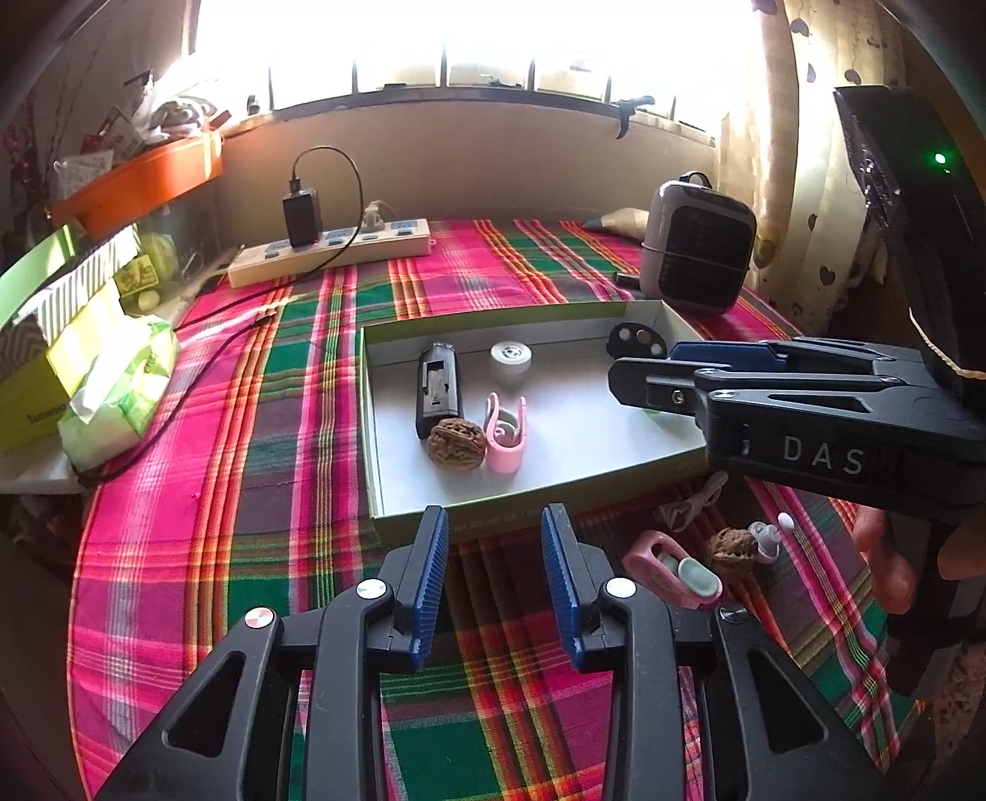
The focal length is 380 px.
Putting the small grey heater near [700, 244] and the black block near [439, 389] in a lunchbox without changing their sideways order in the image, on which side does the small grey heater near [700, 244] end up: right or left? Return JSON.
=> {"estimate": "right"}
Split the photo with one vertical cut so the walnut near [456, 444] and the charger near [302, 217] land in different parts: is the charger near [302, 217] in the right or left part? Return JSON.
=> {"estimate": "left"}
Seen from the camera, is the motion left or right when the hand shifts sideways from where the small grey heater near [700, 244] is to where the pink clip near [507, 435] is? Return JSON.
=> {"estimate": "left"}
